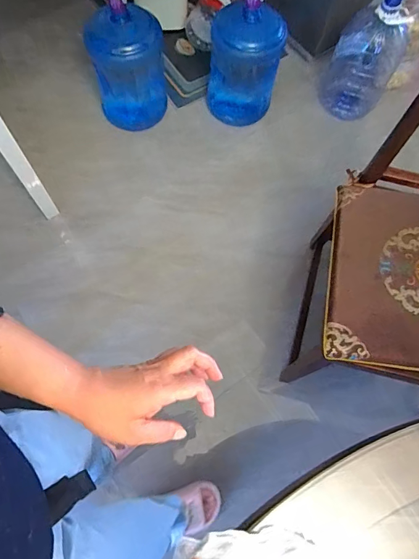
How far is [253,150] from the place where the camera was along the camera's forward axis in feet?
5.29

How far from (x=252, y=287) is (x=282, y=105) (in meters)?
0.82

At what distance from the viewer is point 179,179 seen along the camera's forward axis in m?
1.56

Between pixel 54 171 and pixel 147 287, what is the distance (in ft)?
1.97

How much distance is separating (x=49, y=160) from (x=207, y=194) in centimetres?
61.9

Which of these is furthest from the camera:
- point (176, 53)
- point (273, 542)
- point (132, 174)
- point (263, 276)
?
point (176, 53)

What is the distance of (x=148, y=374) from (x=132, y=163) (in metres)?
1.34

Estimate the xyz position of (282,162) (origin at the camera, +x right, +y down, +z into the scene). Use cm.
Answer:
(28.6, -46.1, 157.2)

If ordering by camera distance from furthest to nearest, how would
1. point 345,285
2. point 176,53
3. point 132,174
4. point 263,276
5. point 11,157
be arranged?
1. point 176,53
2. point 132,174
3. point 263,276
4. point 11,157
5. point 345,285

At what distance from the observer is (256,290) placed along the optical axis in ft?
4.45

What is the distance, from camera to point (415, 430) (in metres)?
0.55

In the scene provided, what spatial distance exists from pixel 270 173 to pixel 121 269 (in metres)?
0.68

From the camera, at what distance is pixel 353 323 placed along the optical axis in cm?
87.1

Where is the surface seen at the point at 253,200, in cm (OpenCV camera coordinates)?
(16.7, -30.0, 150.8)

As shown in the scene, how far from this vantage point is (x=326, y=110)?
5.261 feet

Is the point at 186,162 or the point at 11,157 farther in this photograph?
the point at 186,162

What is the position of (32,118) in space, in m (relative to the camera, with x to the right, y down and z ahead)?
(-0.709, -0.645, 1.594)

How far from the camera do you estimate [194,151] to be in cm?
159.9

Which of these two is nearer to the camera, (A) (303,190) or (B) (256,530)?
(B) (256,530)

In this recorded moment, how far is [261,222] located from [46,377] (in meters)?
1.19

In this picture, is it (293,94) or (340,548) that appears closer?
(340,548)

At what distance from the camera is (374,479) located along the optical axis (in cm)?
52.1

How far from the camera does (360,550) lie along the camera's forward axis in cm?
49.1
